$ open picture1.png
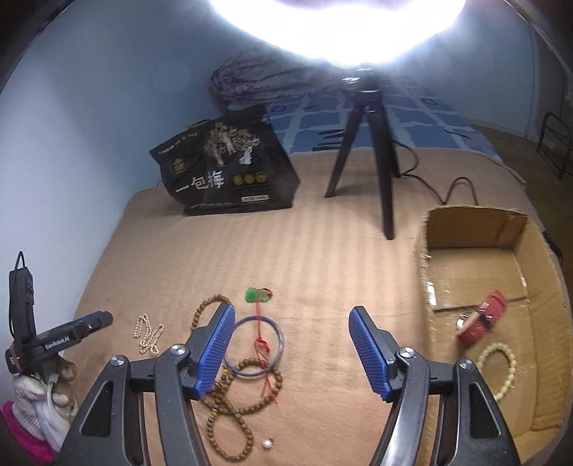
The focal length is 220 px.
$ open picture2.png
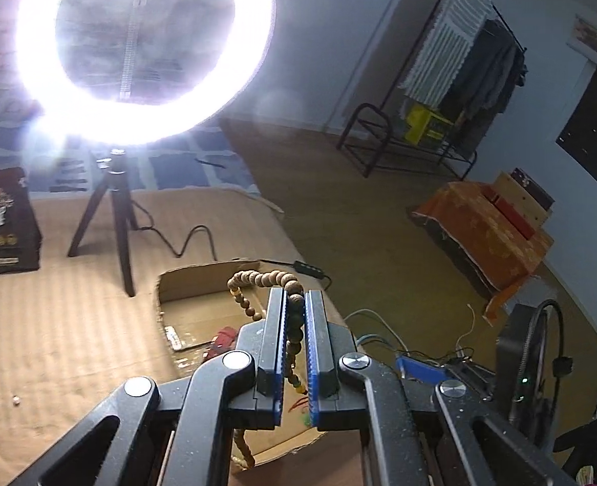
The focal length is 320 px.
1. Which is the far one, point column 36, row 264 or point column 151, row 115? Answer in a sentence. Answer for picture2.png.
Point column 36, row 264 is more distant.
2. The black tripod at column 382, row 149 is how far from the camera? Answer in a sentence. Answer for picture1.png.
Its depth is about 21.3 cm.
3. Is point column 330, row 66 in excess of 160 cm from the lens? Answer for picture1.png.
no
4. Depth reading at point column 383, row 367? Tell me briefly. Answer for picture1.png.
Maybe 6.8 cm.
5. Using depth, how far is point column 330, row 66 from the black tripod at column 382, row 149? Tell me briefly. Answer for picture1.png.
Close to 79.9 cm.
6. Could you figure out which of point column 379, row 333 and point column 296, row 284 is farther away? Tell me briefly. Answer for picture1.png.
point column 296, row 284
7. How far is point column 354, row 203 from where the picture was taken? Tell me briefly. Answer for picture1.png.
About 31.1 cm from the camera.
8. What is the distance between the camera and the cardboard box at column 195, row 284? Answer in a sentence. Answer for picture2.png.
Its depth is about 43.0 cm.
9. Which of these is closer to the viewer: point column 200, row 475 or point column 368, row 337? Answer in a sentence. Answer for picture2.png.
I'd say point column 200, row 475.
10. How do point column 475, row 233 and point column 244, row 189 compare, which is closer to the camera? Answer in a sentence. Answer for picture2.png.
That's point column 244, row 189.
